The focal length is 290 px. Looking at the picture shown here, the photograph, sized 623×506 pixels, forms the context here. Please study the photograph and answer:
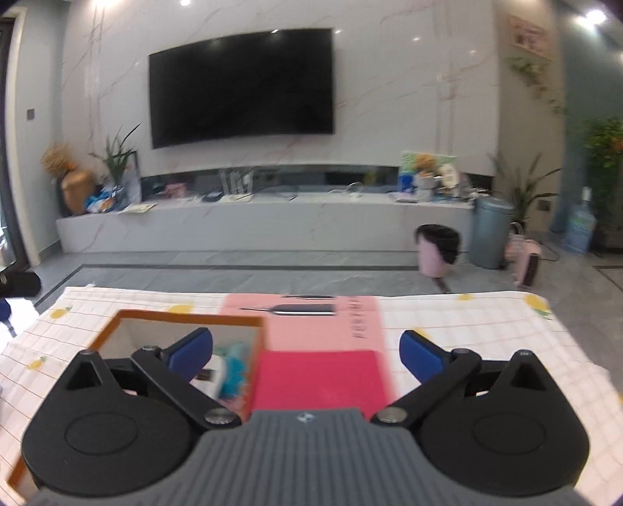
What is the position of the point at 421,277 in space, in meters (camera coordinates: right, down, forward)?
(0.592, 0.081, 1.426)

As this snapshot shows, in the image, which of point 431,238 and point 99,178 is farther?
point 99,178

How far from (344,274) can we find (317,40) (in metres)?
1.36

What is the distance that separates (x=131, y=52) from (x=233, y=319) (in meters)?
2.24

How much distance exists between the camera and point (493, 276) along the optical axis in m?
1.41

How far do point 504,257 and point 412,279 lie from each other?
0.71m

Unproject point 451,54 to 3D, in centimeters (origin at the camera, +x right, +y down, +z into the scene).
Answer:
(93.8, -135.1, 136.4)

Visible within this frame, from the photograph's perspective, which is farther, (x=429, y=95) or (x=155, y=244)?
(x=155, y=244)

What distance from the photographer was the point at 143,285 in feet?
4.61

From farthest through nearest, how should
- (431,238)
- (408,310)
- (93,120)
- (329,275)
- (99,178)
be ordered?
(99,178)
(93,120)
(329,275)
(431,238)
(408,310)

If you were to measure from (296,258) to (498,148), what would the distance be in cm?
160.9

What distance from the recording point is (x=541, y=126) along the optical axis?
1.49 metres

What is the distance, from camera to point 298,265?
5.196ft

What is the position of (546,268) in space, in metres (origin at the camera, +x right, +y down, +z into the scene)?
(1.591, 0.045, 1.449)

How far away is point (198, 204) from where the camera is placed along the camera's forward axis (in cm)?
167.9

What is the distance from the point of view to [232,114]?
5.097 feet

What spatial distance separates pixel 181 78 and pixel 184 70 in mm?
56

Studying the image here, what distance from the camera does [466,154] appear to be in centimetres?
166.9

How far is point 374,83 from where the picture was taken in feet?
4.96

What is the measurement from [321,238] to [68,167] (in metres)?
2.10

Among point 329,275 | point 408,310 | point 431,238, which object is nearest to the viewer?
point 408,310

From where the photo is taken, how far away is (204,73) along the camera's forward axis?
56.19 inches

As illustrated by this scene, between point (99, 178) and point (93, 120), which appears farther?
point (99, 178)
